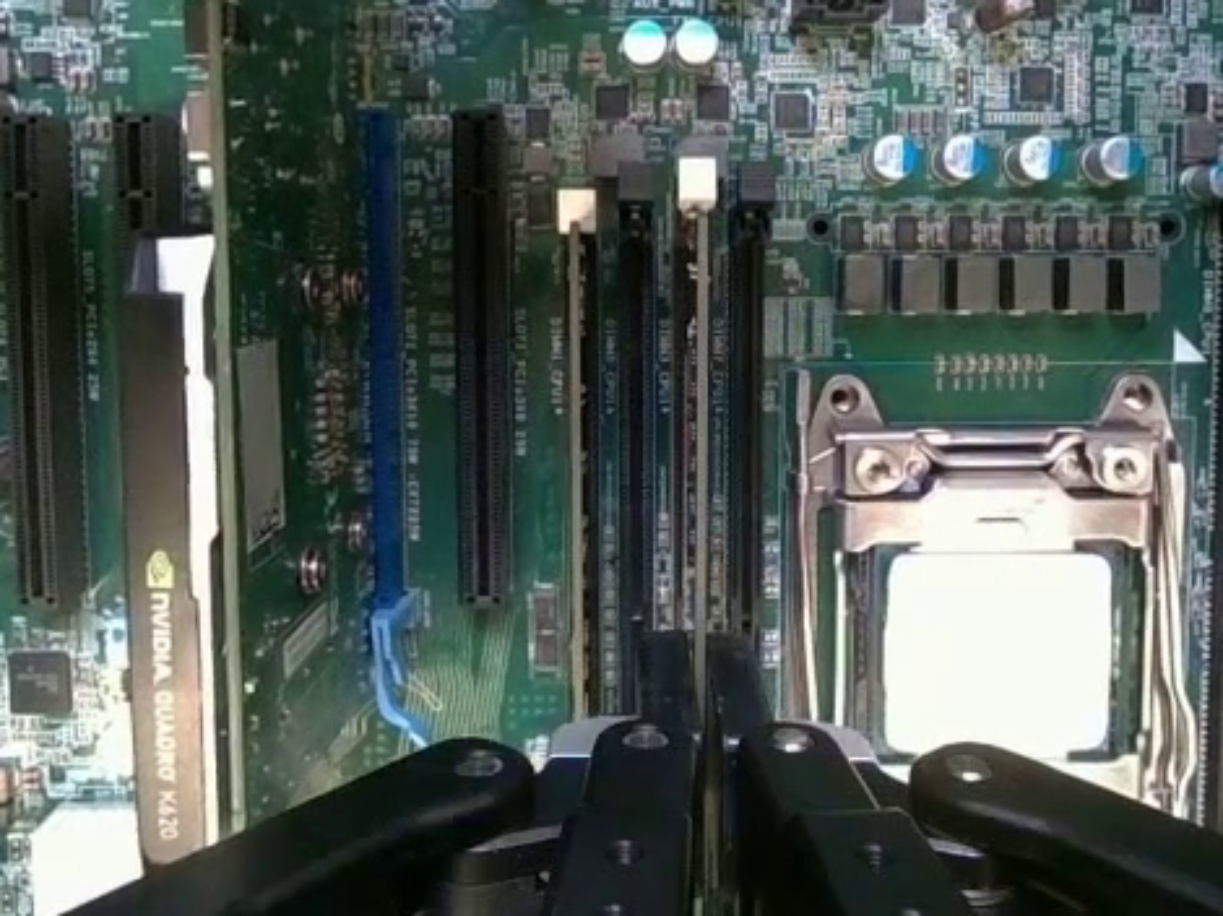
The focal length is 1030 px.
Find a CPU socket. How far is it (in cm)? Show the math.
Location: (1000, 625)
Edges: (797, 595), (1182, 591)
Span in the image = sqrt((1182 - 797)**2 + (595 - 591)**2) = 385 px
Physical span ~ 7.3 cm
Distance = focal length * physical span / span in the image = 1030 * 7.3 / 385 = 19.5 cm
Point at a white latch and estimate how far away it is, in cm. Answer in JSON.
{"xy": [693, 183], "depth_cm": 17.3}
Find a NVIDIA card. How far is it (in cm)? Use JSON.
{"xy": [173, 571], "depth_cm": 12.5}
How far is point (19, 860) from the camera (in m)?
0.198
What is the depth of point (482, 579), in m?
0.193
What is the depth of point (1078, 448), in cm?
19.2
